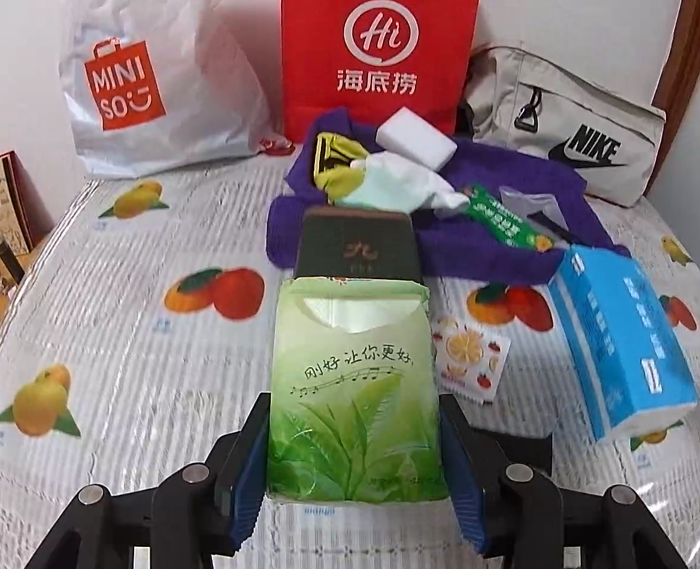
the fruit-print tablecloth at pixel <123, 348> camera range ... 24 centimeters
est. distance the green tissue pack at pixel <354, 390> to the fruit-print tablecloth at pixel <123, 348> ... 22 centimeters
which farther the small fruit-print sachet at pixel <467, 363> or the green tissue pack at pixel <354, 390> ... the small fruit-print sachet
